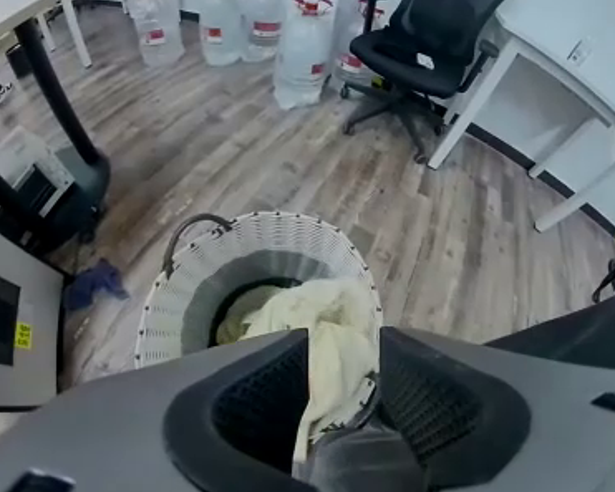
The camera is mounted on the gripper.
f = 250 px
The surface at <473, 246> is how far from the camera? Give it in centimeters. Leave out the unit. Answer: 106.3
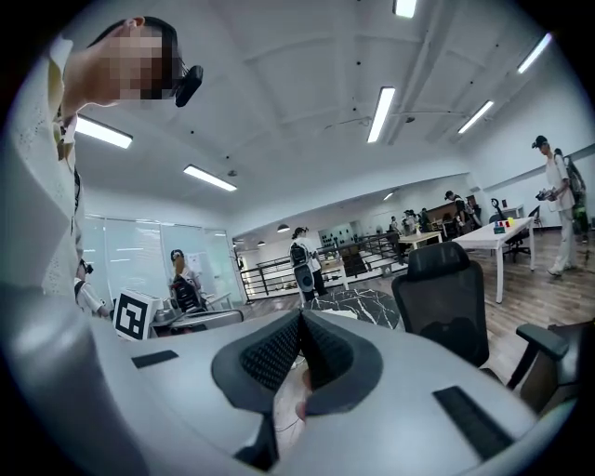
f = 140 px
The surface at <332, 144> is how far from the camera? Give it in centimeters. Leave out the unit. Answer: 347.0
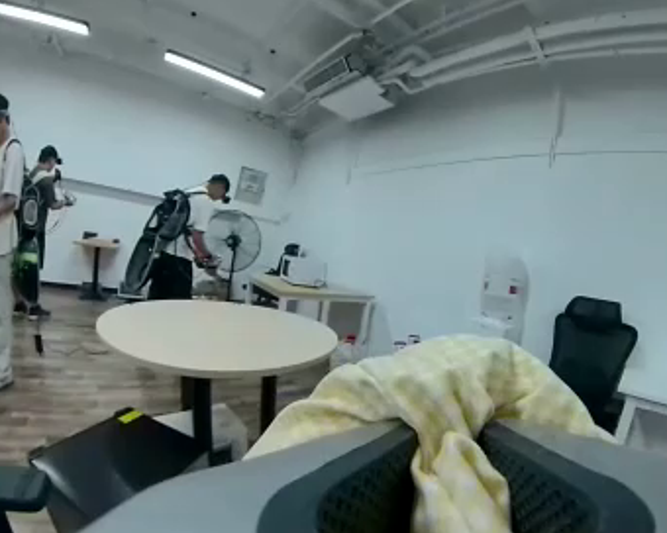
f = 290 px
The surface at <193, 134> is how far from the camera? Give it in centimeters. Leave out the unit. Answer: 519.6
